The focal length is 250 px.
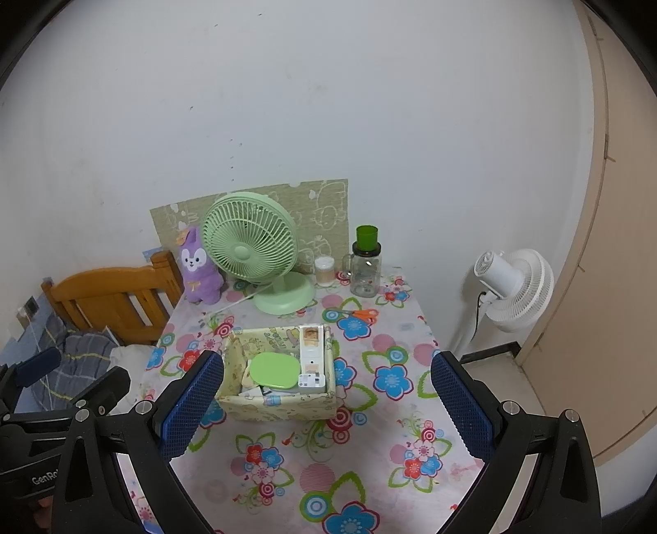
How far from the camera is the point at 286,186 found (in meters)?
0.627

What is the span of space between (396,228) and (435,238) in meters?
0.140

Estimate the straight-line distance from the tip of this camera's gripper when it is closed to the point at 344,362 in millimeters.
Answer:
405

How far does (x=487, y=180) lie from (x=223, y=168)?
0.774 metres

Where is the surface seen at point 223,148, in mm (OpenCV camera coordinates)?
(-263, -339, 546)

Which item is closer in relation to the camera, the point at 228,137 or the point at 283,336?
the point at 283,336

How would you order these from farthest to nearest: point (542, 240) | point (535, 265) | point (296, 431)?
point (542, 240) > point (535, 265) > point (296, 431)

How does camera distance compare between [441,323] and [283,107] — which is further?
[441,323]

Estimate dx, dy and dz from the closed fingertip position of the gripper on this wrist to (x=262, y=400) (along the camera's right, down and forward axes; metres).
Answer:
(-0.098, 0.145, 0.217)

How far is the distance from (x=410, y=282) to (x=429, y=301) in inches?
5.41

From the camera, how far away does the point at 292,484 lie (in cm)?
30.7

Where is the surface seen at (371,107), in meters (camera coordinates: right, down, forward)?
(0.112, -0.430, 0.512)

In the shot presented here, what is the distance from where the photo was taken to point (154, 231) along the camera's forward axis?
650 millimetres

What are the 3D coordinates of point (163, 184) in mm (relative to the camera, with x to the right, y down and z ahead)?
(-464, -275, 573)

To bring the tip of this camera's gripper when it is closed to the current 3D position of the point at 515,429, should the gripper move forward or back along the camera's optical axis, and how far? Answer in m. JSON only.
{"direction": "back", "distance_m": 0.077}

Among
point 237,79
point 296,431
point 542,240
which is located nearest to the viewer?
point 296,431

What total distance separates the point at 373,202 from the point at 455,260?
374 mm

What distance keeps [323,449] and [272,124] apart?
0.700 meters

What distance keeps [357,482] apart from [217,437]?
0.857ft

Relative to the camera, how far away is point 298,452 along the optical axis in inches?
13.99

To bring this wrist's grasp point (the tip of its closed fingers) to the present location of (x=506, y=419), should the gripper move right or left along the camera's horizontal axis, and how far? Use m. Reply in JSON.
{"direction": "right", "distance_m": 0.057}

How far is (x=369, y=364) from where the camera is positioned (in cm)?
50.1

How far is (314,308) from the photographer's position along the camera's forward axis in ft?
2.135

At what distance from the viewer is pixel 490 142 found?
555 mm

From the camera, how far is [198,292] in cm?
66.1

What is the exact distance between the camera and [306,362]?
1.470ft

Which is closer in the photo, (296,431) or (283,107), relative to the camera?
(296,431)
